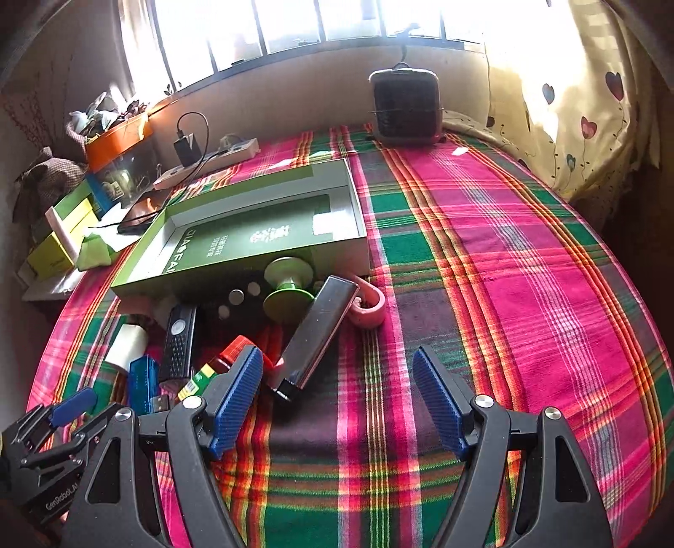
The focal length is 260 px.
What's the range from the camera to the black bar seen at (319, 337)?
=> 13.8 cm
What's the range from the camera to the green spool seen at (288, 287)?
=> 16.1 cm
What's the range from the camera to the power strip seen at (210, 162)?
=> 44.5 cm
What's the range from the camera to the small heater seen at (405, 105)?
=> 32.2 cm
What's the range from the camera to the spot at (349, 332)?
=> 16.0 cm
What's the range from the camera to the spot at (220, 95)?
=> 47.7 cm
